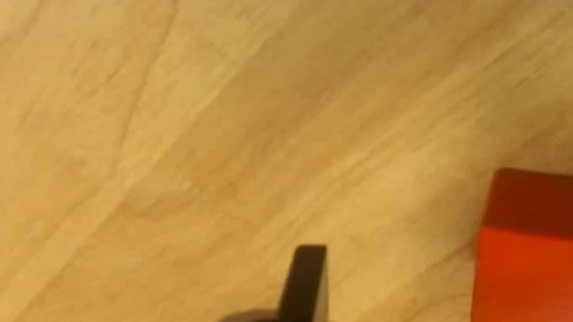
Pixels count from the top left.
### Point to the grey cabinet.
not in frame

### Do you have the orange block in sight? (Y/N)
Y

